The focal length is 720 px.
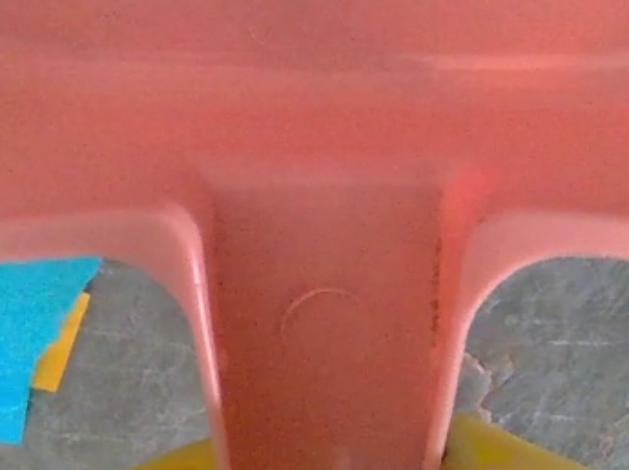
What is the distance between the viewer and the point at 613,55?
0.085 m

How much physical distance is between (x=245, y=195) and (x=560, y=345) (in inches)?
3.68

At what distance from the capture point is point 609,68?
0.279 ft

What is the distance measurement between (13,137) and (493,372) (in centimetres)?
10.1

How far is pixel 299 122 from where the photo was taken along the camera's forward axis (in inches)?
3.05

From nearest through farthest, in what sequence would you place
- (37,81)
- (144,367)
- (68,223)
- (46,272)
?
(68,223) < (37,81) < (46,272) < (144,367)

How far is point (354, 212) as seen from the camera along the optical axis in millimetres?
64

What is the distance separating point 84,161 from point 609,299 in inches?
3.83

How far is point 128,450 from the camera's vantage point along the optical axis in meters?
0.155

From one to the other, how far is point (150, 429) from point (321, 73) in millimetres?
95

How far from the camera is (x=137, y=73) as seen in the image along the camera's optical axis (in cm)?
8.4

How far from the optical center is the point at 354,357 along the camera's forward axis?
0.069m

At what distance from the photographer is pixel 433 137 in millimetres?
76

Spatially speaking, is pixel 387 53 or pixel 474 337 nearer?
pixel 387 53

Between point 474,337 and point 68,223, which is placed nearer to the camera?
point 68,223

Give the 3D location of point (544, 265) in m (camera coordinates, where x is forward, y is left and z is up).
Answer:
(0.123, -0.039, -0.005)

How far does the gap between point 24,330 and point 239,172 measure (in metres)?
0.077

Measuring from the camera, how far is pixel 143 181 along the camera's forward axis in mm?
65

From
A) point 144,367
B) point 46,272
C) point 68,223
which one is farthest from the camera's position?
point 144,367

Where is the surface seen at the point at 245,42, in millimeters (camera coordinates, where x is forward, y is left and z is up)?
(85, 8, 23)

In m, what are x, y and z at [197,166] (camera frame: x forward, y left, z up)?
(0.068, 0.011, 0.007)

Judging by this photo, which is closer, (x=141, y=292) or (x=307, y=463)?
(x=307, y=463)
